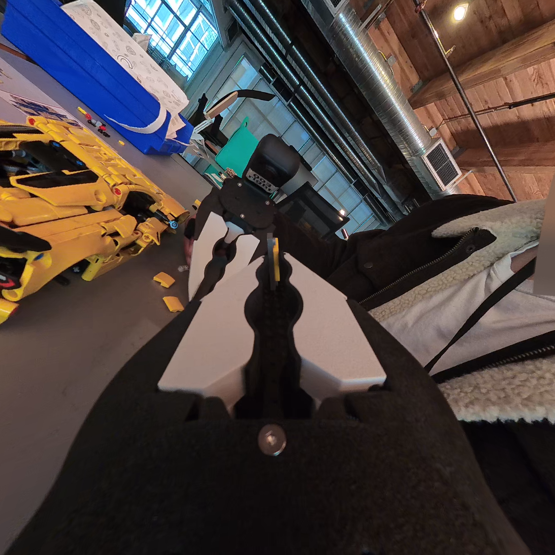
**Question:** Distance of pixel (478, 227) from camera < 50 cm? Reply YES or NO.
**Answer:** YES

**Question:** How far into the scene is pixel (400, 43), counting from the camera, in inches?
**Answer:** 126.4

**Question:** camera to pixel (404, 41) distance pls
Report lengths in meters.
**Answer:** 3.140

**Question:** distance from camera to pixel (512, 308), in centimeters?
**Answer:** 25.0

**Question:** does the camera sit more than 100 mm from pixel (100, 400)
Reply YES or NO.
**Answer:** NO

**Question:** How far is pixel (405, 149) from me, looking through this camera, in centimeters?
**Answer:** 360.4

